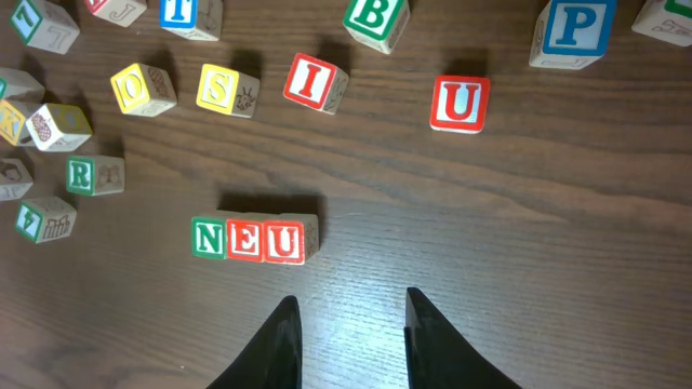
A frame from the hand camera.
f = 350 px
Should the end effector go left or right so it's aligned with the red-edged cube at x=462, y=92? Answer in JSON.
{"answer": "right"}

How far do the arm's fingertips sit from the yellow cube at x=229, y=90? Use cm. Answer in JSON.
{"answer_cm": 19.6}

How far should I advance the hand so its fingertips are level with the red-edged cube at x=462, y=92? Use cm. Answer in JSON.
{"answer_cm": 13.5}

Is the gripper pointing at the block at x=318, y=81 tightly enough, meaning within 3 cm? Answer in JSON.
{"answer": false}

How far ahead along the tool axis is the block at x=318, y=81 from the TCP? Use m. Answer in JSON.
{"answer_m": 0.161}

